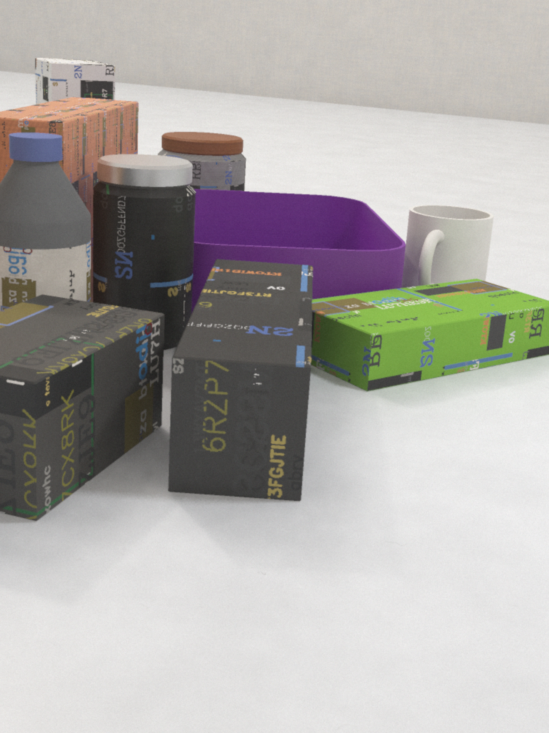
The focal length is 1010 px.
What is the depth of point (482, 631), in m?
0.387
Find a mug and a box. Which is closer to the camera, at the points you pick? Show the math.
Mug: pixel (446, 245), depth ≈ 82.1 cm
Box: pixel (243, 384), depth ≈ 46.7 cm
Depths: 46.7 < 82.1
Closer: box
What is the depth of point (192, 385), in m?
0.468
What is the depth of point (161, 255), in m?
0.668
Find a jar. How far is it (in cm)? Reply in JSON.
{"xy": [145, 237], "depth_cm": 66.0}
